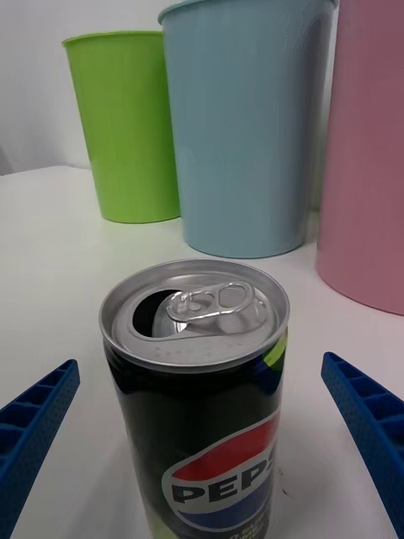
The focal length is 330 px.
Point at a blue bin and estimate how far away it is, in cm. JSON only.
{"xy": [246, 99], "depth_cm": 27.8}
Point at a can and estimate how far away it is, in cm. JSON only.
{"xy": [197, 373], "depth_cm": 7.2}
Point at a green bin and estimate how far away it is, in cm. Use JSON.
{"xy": [121, 93], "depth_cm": 38.4}
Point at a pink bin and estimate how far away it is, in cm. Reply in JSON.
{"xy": [361, 244], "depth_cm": 24.6}
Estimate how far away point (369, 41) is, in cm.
19.6
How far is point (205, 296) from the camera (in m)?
0.098
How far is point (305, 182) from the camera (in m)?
0.334
